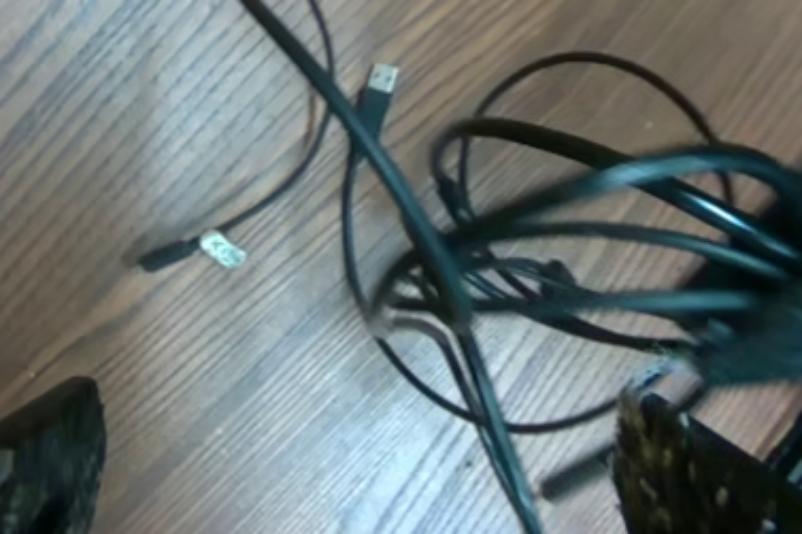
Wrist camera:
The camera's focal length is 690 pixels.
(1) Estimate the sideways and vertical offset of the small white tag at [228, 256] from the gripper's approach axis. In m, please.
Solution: 0.06 left; 0.10 down
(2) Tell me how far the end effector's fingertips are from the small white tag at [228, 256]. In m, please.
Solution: 0.23
